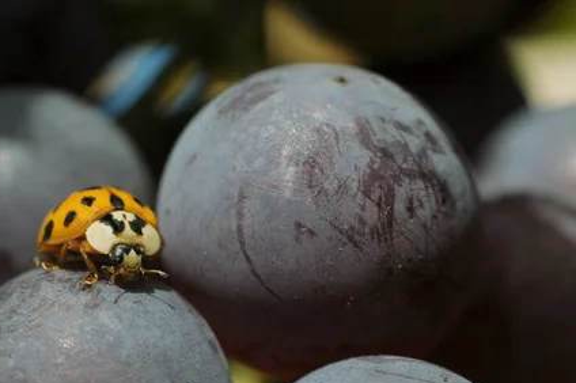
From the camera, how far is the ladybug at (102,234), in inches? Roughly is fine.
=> 4
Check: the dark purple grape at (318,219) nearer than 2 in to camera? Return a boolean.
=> False
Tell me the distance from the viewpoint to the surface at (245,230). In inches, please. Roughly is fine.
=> 4
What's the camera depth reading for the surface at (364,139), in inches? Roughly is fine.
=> 4
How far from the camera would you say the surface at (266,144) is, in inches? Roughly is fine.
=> 4
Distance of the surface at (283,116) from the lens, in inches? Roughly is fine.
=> 4
